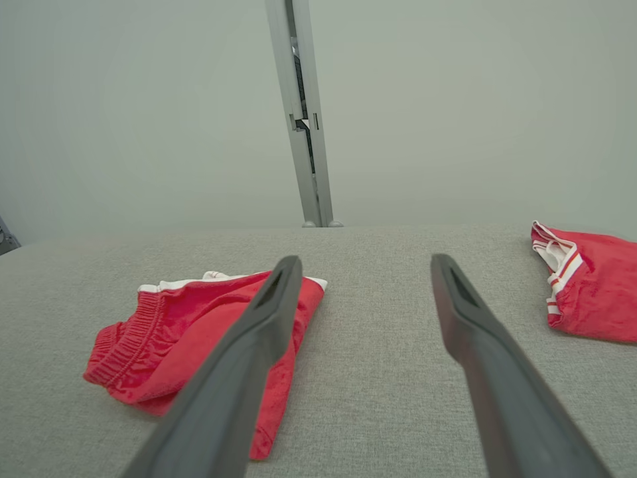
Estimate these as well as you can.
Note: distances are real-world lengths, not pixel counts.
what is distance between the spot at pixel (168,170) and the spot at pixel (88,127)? Going straight from the spot at pixel (168,170) to the spot at pixel (88,127) covers 21.7 cm.
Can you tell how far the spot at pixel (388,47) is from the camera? The image puts the spot at pixel (388,47) at a depth of 63.0 cm.
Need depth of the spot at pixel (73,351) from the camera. The spot at pixel (73,351) is at a depth of 34.3 cm.
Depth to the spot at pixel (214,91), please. From the lens, the spot at pixel (214,91) is about 75.0 cm away.
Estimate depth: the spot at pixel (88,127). The spot at pixel (88,127) lies at roughly 86.1 cm from the camera.
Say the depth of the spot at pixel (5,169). The distance from the camera to the spot at pixel (5,169) is 98.4 cm.
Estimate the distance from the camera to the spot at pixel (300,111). Relative to the camera, the spot at pixel (300,111) sits at a depth of 73.3 cm.
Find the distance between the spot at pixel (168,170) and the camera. Seen from the camera, the spot at pixel (168,170) lies at a depth of 87.3 cm.
